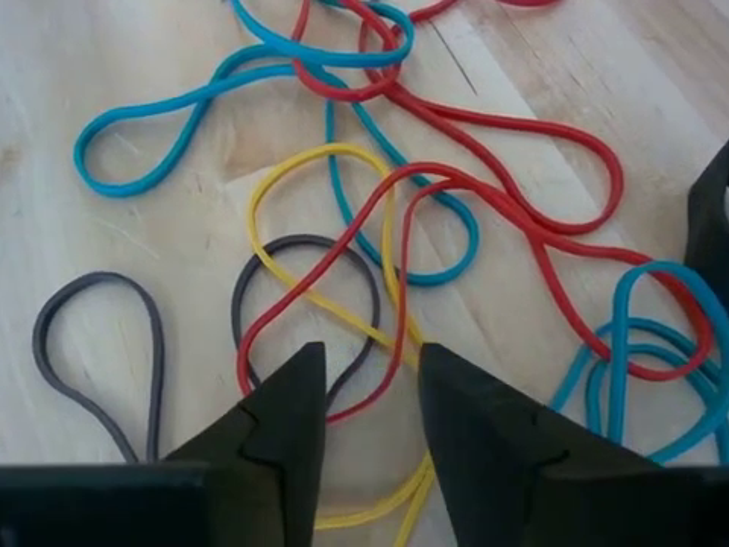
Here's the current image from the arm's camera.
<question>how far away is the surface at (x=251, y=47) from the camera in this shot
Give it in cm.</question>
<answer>Depth: 14cm.</answer>
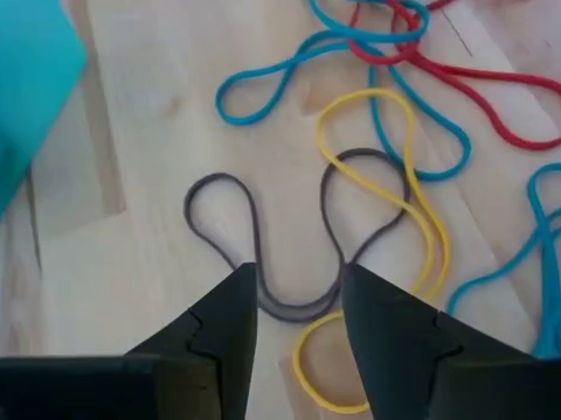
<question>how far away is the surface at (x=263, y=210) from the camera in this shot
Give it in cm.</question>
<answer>Depth: 16cm.</answer>
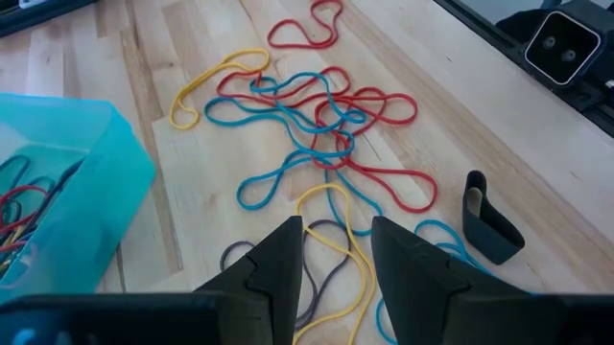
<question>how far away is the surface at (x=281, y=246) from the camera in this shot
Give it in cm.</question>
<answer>Depth: 8cm.</answer>
